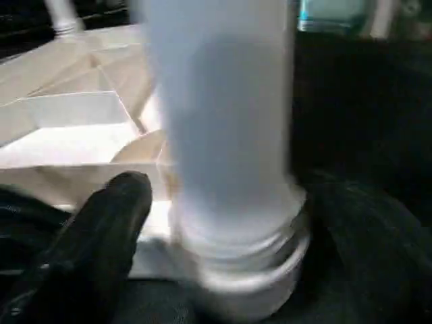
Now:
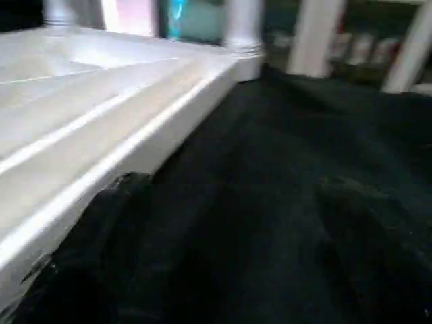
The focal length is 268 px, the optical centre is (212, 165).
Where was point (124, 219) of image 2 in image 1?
on the gripper
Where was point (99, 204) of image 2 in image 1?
on the gripper
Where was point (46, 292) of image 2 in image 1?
on the gripper
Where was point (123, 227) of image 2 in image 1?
on the gripper
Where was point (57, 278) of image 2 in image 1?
on the gripper
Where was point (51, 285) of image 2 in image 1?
on the gripper
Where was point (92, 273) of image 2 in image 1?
on the gripper
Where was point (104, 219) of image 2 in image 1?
on the gripper
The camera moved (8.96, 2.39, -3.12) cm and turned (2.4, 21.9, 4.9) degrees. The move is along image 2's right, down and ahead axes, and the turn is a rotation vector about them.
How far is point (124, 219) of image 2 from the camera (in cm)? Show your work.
Match in image 1: it moves with the camera, so can't triangulate
Depth by eye ≈ 6.8 cm
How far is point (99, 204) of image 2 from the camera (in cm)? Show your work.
Match in image 1: it moves with the camera, so can't triangulate
Depth by eye ≈ 6.7 cm
